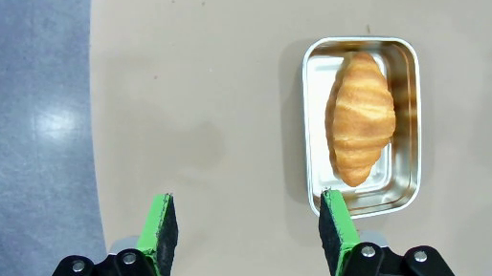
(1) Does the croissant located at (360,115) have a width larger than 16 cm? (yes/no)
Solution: No.
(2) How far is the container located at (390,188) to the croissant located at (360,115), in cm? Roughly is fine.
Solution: 11 cm.
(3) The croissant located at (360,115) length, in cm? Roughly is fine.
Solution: 15 cm.
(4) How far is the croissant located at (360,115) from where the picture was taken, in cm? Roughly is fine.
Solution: 35 cm.
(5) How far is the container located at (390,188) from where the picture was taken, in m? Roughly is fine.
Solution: 0.39 m.
